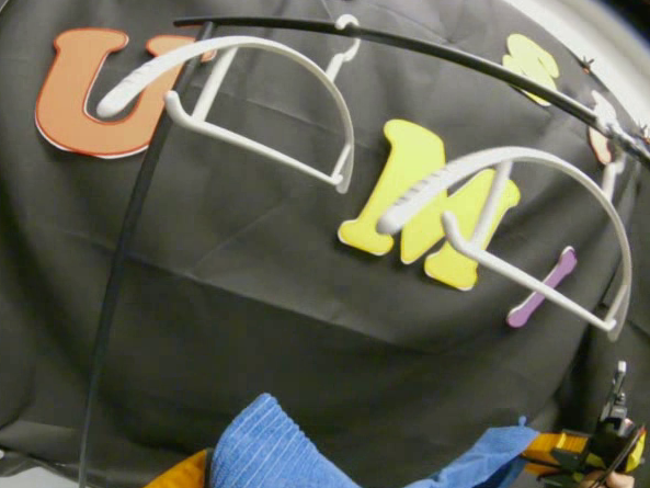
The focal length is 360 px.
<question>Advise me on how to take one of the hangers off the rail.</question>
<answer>Hold the hanger by its frame and lift it until the hook clears the rail, then move it away without pulling the rail down.</answer>
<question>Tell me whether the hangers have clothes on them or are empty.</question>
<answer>They are empty.</answer>
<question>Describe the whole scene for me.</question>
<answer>Two pale plastic hangers hang from a thin black rail in front of a dark cloth backdrop. Large colourful letters, including an orange U and a yellow M, are fixed to the backdrop. Some blue ribbed fabric and orange-yellow parts show along the bottom edge.</answer>
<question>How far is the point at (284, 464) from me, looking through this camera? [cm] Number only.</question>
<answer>9.9</answer>
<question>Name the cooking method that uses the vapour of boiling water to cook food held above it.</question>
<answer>Steaming</answer>
